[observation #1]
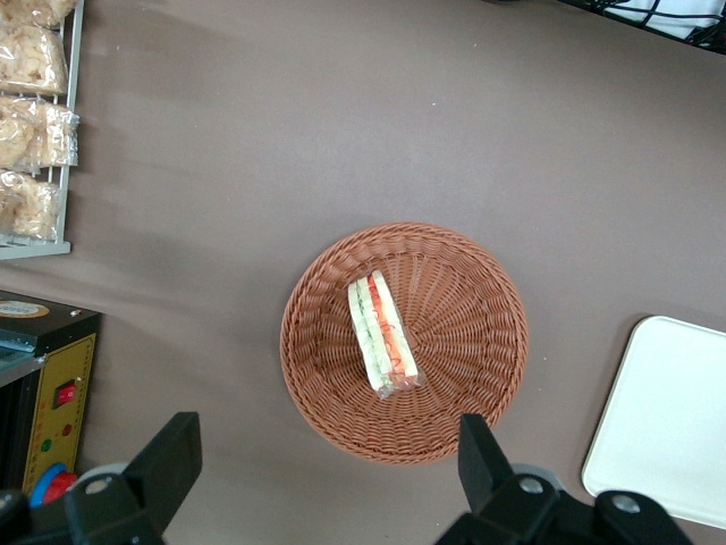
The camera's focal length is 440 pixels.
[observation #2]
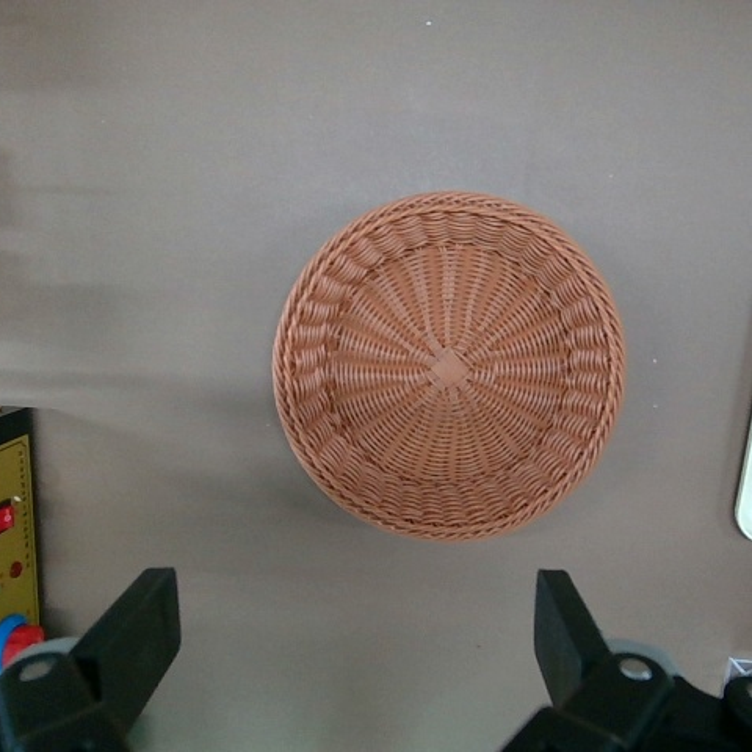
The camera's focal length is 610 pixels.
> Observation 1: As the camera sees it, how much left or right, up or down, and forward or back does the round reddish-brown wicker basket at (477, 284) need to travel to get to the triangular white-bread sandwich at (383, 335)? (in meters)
left: 0.118 meters, down: 0.054 meters, back: 0.072 meters
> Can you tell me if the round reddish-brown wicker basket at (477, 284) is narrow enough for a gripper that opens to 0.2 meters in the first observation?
no
